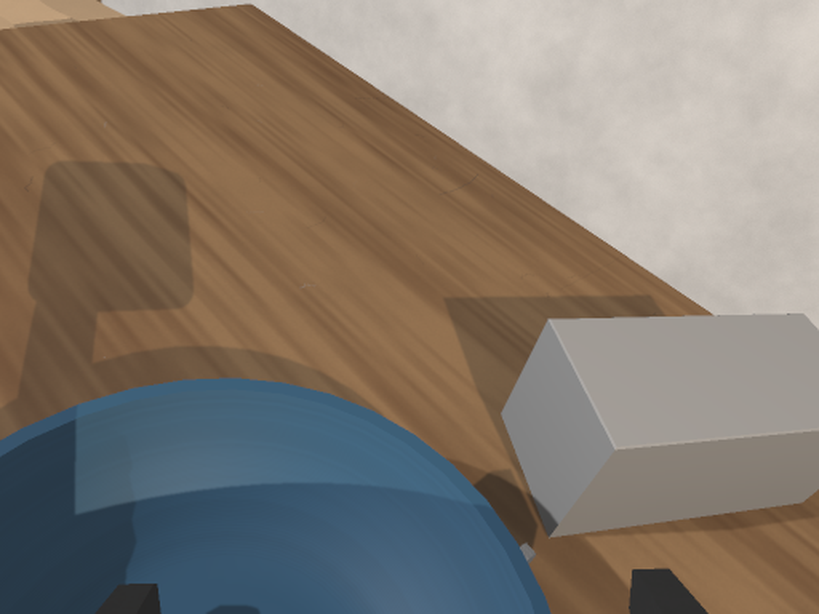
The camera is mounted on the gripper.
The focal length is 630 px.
Prompt: how to center the jaws on the block? left or right, up or down, how much
Reply in plain English.
Response: 0.057 metres right and 0.022 metres up to line up with the block.

Prompt: To get the tool pointing straight at the point at [51, 189], which way do I go and by how much? Answer in a sentence.
Response: Move the gripper 0.111 metres left and 0.065 metres up.

Prompt: In the gripper's frame of reference, is the point at [67, 395] up or down from the jaws' axis, and how much? Tell me briefly.
Response: Looks like 0.020 metres up.

